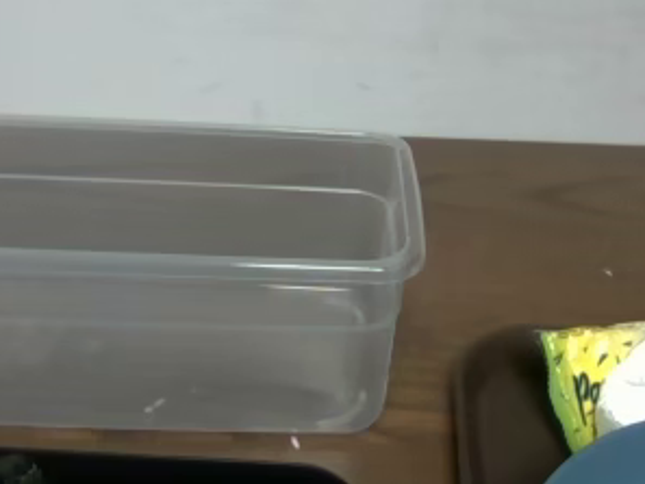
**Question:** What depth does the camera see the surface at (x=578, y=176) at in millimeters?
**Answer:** 560

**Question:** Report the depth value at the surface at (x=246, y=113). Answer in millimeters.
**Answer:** 614

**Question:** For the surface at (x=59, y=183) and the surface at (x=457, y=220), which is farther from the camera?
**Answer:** surface at (x=457, y=220)

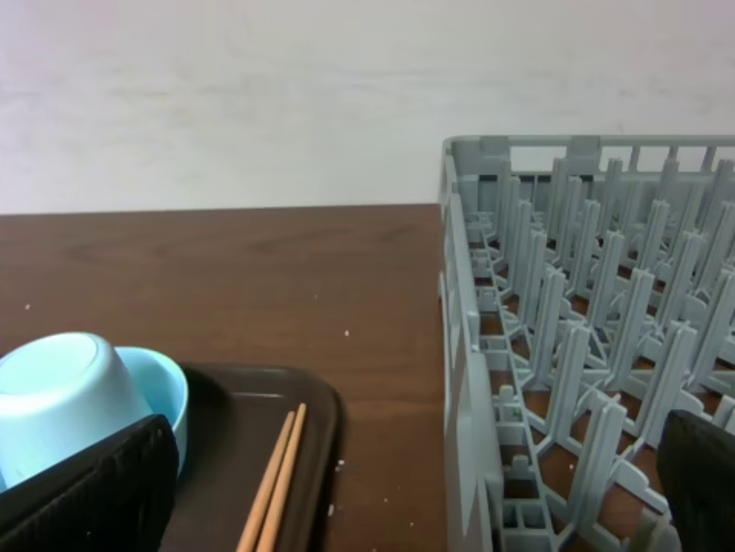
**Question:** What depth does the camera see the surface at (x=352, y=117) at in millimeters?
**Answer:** 572

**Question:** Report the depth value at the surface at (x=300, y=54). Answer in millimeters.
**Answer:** 541

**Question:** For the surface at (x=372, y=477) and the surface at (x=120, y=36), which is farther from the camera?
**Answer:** surface at (x=120, y=36)

